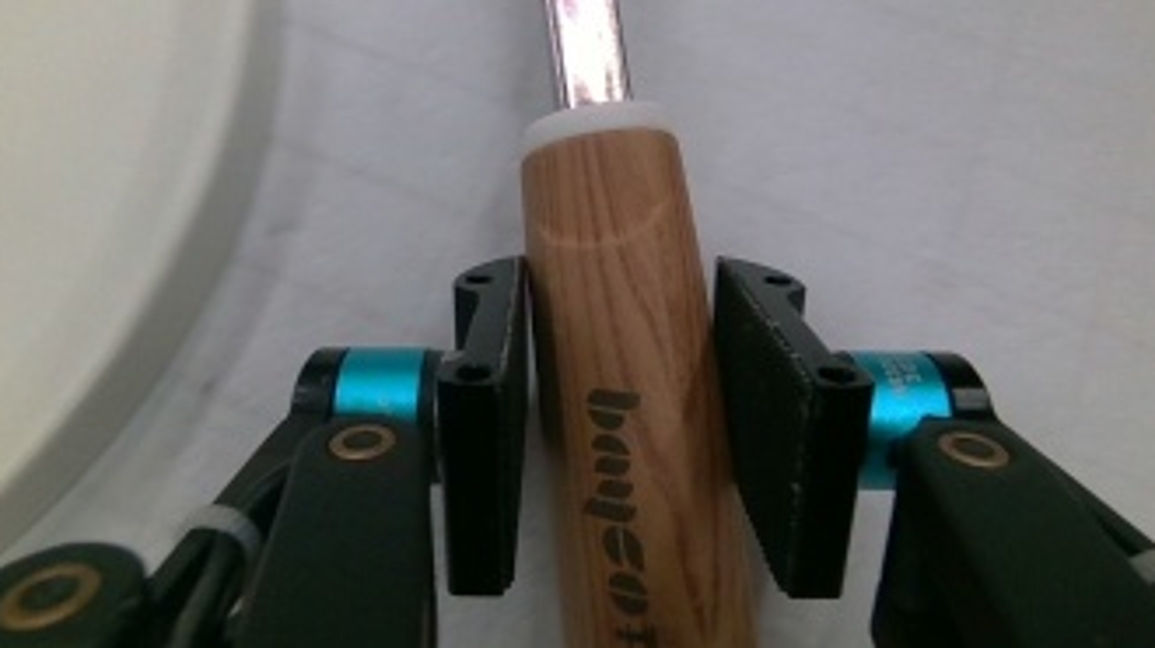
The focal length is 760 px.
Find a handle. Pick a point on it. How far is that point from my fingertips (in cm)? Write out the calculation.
Where the fingertips would meet: at (614, 337), depth ~ 11.4 cm
Handle: at (656, 576), depth ~ 7.8 cm
Forward = object depth - fingertip depth = 7.8 - 11.4 = -3.6 cm
Right of the fingertips ~ 0.1 cm
Down from the fingertips ~ 2.2 cm
Straight-line distance = sqrt(forward**2 + right**2 + down**2) = sqrt((-3.6)**2 + 0.1**2 + 2.2**2) = 4.2 cm
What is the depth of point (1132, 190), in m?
0.118
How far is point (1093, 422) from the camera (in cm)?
11.1
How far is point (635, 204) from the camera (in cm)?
8.7
